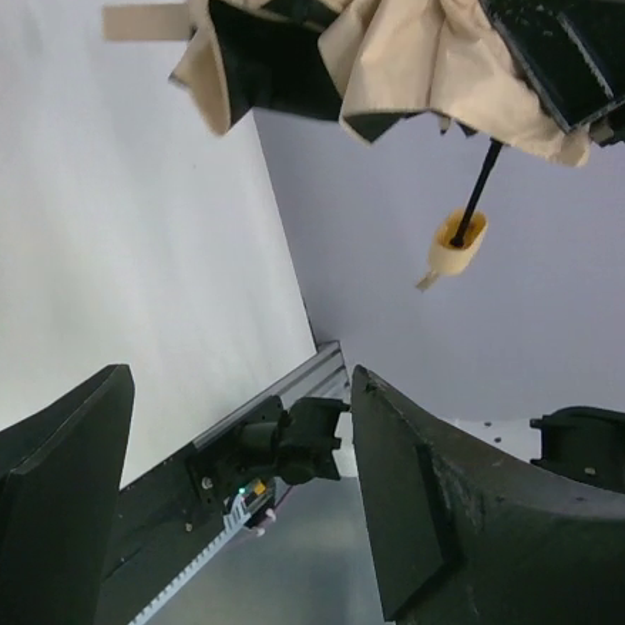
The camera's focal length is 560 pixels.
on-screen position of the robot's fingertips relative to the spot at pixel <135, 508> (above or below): above
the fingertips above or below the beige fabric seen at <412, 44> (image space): below
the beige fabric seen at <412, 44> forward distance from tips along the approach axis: 0.18 meters
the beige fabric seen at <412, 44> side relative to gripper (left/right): right
